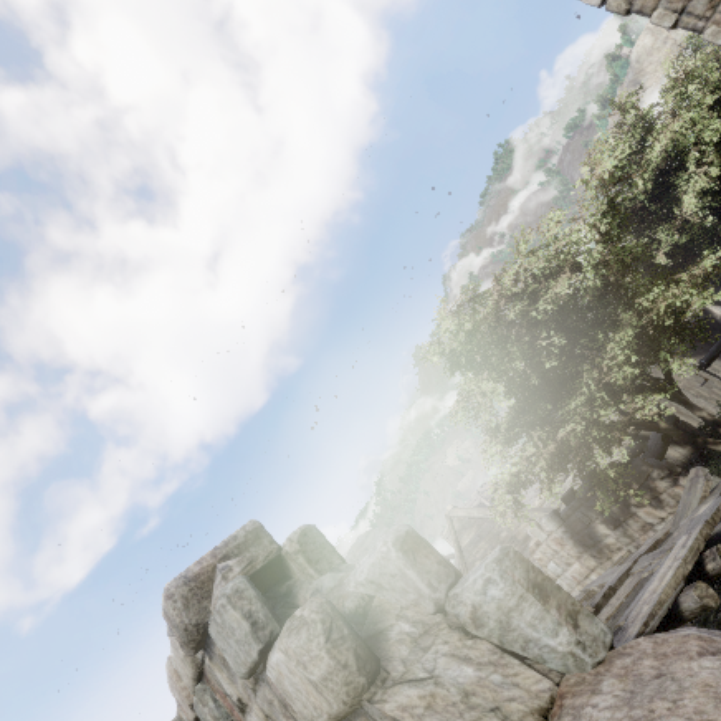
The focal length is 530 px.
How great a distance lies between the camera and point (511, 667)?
201cm

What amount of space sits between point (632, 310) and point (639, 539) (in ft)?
17.3

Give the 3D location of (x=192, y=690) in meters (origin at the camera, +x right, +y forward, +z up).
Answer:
(-1.31, 3.96, -2.55)

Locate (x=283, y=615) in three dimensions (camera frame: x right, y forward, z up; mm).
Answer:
(-421, 2772, -1354)

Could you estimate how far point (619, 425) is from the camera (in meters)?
11.2

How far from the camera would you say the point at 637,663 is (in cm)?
175

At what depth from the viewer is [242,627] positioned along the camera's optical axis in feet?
8.48

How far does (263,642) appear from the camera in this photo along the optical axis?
8.34ft

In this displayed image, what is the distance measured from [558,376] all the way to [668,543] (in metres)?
4.81

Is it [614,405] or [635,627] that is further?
[614,405]

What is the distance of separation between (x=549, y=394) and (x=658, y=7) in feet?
24.3

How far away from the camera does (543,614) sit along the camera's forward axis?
194 cm

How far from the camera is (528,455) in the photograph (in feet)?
38.9

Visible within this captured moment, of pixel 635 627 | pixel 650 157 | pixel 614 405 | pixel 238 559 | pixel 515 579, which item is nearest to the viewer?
pixel 515 579

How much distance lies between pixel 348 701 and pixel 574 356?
11.5 m

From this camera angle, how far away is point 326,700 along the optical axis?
2126 millimetres

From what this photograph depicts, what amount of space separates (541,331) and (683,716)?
10.8 meters

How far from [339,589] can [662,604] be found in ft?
16.3

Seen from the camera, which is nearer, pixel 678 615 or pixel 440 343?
pixel 678 615

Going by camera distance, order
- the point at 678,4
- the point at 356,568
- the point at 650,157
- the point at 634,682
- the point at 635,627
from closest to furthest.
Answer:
the point at 634,682, the point at 356,568, the point at 635,627, the point at 678,4, the point at 650,157

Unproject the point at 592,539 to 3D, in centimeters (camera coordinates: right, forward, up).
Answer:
(557, 1356, -439)

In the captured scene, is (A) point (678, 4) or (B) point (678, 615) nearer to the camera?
(B) point (678, 615)

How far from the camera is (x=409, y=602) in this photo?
238cm
